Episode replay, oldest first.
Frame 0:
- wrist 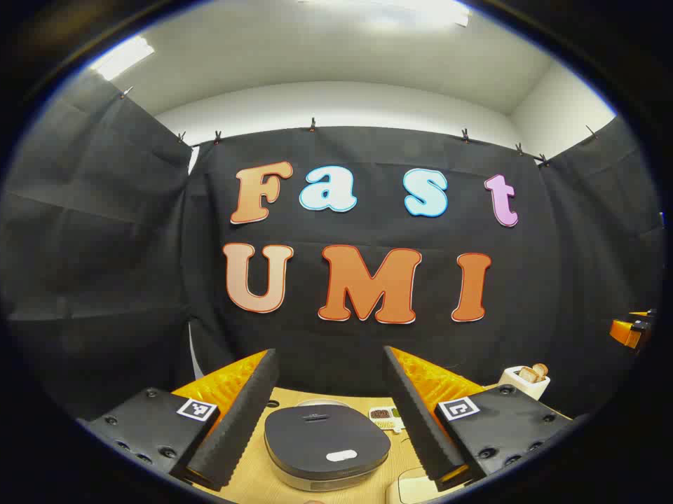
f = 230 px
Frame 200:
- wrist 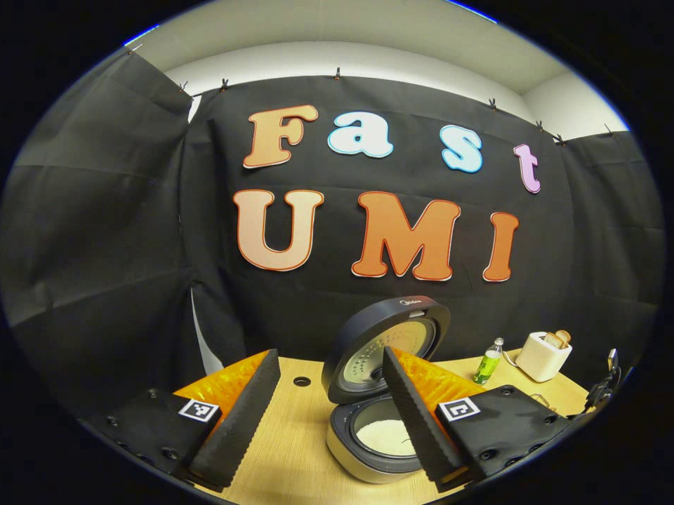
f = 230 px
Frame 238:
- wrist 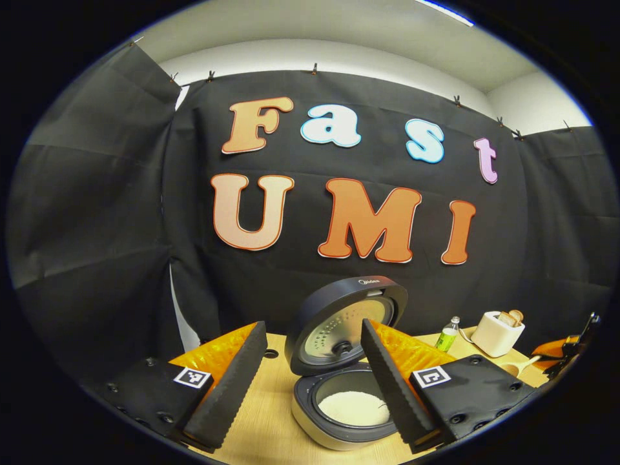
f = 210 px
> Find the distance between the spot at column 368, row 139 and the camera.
Approximately 699 millimeters.
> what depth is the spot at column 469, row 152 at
Approximately 671 millimeters.
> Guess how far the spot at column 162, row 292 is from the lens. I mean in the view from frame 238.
Approximately 718 millimeters.
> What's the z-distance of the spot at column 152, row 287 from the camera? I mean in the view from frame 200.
Approximately 577 millimeters.
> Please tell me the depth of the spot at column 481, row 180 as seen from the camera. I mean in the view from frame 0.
Approximately 810 millimeters.
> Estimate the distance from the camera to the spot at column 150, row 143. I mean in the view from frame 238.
Approximately 603 millimeters.
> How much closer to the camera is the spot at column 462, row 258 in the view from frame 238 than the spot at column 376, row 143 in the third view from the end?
189 millimeters.
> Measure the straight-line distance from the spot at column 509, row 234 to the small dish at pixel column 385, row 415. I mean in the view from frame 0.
Approximately 942 millimeters.
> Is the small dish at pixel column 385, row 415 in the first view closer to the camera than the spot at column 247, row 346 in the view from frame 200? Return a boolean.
True
